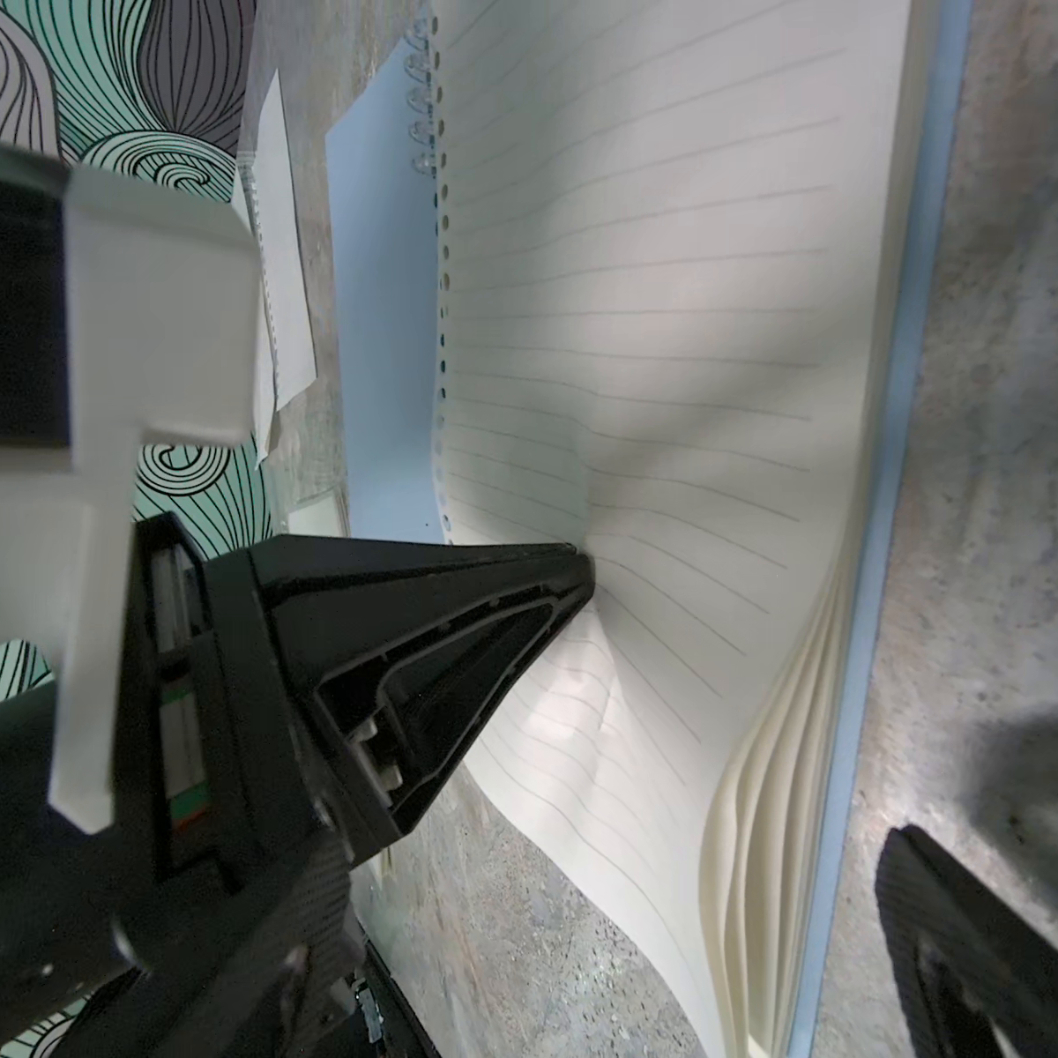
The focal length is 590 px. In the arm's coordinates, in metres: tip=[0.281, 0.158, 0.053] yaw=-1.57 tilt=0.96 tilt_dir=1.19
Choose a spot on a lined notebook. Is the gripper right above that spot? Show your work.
Lined notebook: pixel (679, 152)
Spot straight below the gripper: (794, 760)
Gap right in the image ≈ -0.032 m
Gap up in the image ≈ 0.120 m
Image right, in the arm's axes = (cos(yaw), sin(yaw)) = (cos(-1.57), sin(-1.57)) = (0.001, -1.000)
Image up, in the arm's axes = (-sin(yaw), cos(yaw)) = (1.000, 0.001)
Move = gap right × image right + gap up × image up = -0.032 × (0.001, -1.000) + 0.120 × (1.000, 0.001) = (0.120, 0.032) m
Goal = tip + move = (0.281, 0.158) + (0.120, 0.032) = (0.401, 0.190) m
Length of the move = √(0.120² + 0.032²) = 0.124 m
Lined up (within 0.02 m)? 0.124 ≥ 0.02, so no
